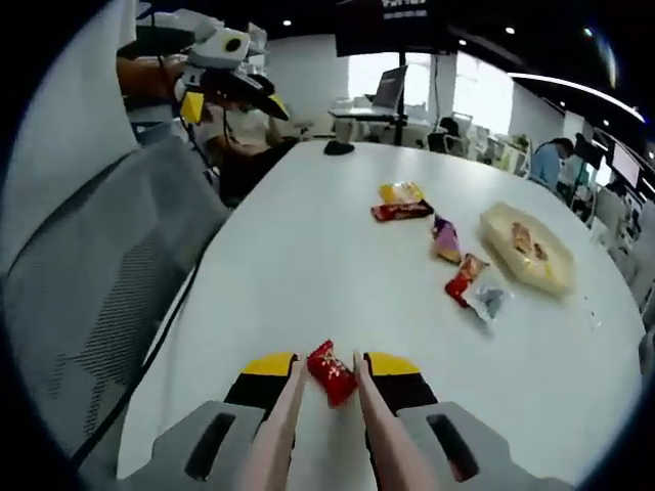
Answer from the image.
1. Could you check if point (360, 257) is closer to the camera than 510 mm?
Yes.
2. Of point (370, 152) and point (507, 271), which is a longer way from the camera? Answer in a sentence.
Point (370, 152), it's more distant.
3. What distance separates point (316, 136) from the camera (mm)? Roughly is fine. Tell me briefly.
Roughly 4136 mm from the viewpoint.
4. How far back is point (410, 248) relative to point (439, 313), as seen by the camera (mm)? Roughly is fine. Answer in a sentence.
Point (410, 248) is farther by 72 mm.
